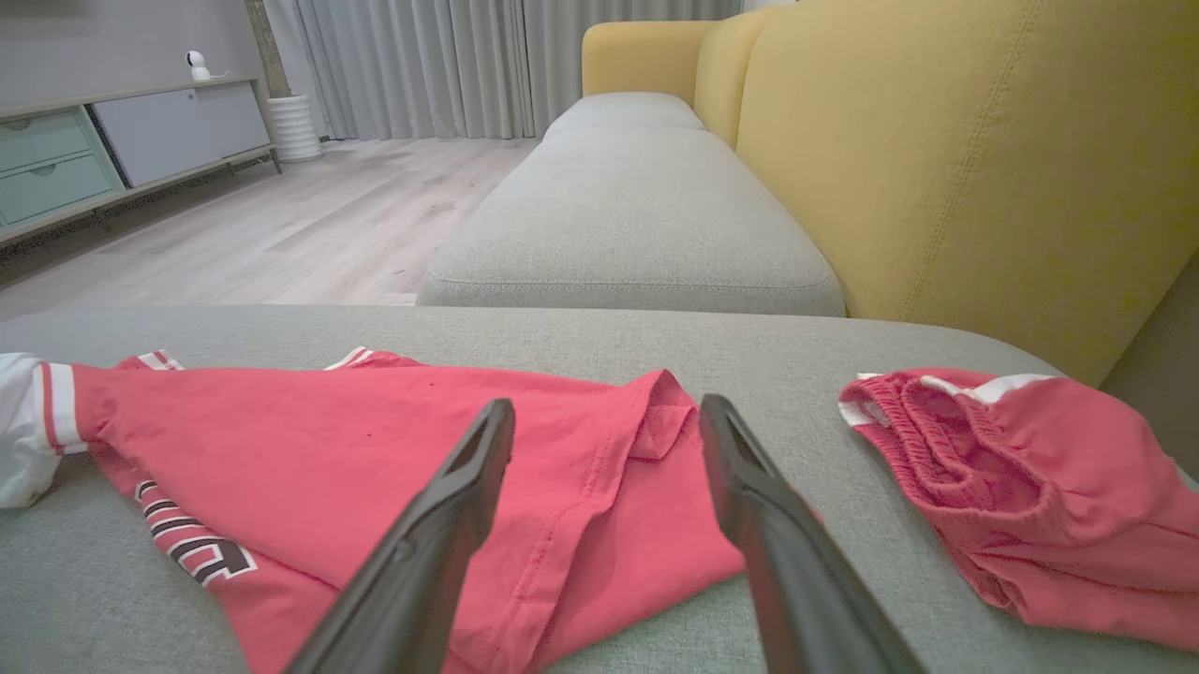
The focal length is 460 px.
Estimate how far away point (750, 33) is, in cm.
131.7
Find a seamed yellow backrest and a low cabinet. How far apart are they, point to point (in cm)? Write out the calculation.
Seamed yellow backrest: at (984, 168), depth ≈ 42.4 cm
Low cabinet: at (113, 141), depth ≈ 168.8 cm
Gap in the image plane ≈ 237.1 cm
Depth gap = 168.8 - 42.4 = 126.4 cm
Straight-line distance = √(gap in the image plane² + depth gap²) = √(237.1² + 126.4²) = 268.7 cm
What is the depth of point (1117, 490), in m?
0.190
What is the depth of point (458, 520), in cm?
7.7
